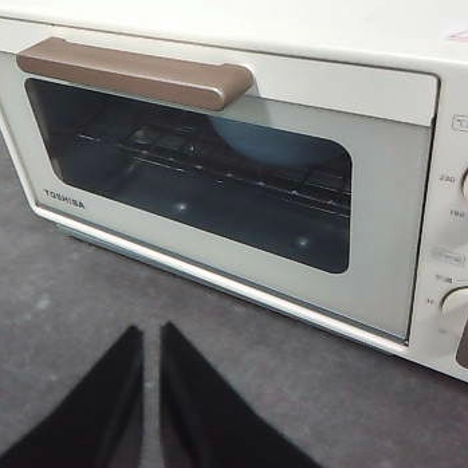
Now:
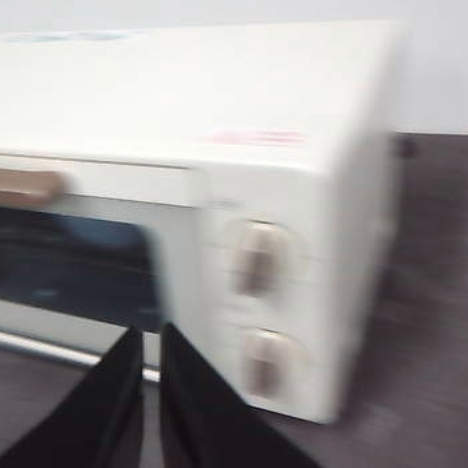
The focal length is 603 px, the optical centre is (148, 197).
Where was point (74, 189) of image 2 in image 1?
[259, 90]
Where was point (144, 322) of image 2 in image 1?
[309, 254]
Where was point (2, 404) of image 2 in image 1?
[131, 317]
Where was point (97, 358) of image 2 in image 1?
[241, 284]
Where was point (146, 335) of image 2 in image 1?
[309, 269]
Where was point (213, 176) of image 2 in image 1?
out of view
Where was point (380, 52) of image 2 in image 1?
out of view
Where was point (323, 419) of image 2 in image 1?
out of view
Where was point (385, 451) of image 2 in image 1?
out of view
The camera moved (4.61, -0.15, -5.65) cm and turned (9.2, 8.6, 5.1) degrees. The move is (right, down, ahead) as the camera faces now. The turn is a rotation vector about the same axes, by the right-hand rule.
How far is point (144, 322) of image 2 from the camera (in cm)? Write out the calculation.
Match in image 1: (309, 254)
Lens distortion: small
With the camera's turn undone = (309, 254) rotated by (-9.2, -8.6, -5.1) degrees = (227, 340)
Shift in x = 227 − 144 = 83 px
Pixels from centre = 227 − 148 = 79 px
Depth = (focal length × move right − pixels from centre × move ahead) / shift = (603 × 4.61 − 79 × (-5.65)) / 83 = (2779.83 − (-446.35)) / 83 = 3226.18 / 83 = 38.9 cm
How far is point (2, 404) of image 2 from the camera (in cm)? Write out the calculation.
Match in image 1: (131, 317)
Lens distortion: small
With the camera's turn undone = (131, 317) rotated by (-9.2, -8.6, -5.1) degrees = (52, 430)
Shift in x = 52 − 2 = 50 px
Pixels from centre = 52 − 148 = -96 px
Depth = (focal length × move right − pixels from centre × move ahead) / shift = (603 × 4.61 − (-96) × (-5.65)) / 50 = (2779.83 − 542.4) / 50 = 2237.43 / 50 = 44.7 cm
